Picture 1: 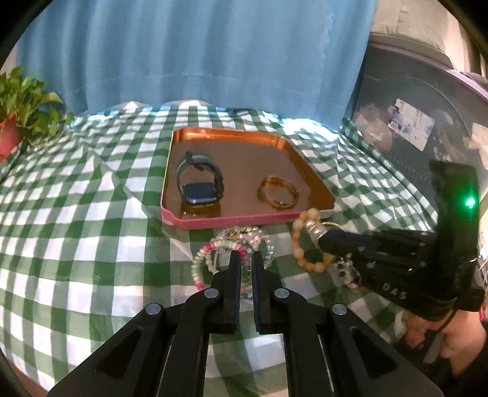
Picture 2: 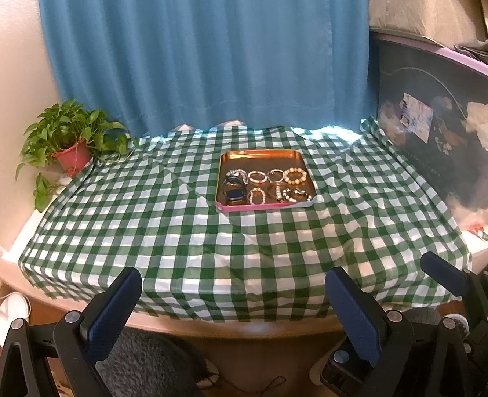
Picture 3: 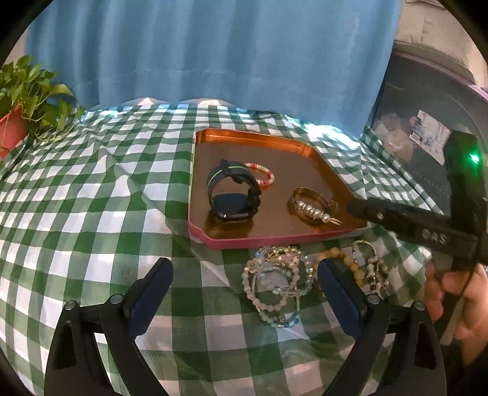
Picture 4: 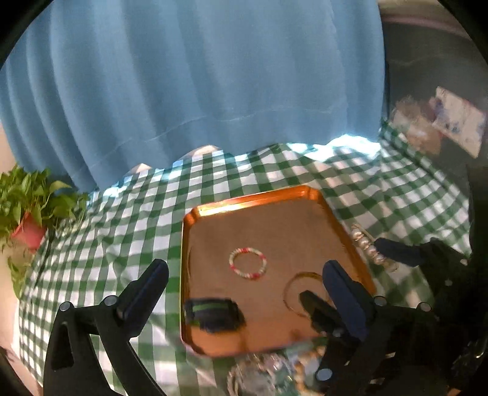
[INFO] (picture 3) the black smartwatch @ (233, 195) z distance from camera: 219 mm
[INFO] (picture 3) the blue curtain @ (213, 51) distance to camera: 385 mm
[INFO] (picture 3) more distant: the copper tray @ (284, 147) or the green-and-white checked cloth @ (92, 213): the copper tray
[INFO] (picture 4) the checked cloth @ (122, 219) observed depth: 373 mm
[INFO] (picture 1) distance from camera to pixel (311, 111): 544 mm
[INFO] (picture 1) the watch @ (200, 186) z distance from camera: 237 mm
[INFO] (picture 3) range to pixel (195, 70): 406 mm
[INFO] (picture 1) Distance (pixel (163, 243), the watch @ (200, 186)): 89 mm
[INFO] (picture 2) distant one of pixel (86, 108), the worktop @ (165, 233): pixel (86, 108)
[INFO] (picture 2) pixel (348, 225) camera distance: 474 mm
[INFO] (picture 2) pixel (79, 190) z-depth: 645 mm
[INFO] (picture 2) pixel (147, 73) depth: 672 mm
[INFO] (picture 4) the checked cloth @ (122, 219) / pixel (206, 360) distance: 354 mm
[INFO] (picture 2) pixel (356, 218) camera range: 484 mm
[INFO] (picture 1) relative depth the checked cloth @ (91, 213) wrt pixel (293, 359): 141 mm
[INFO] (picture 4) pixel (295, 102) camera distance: 372 mm
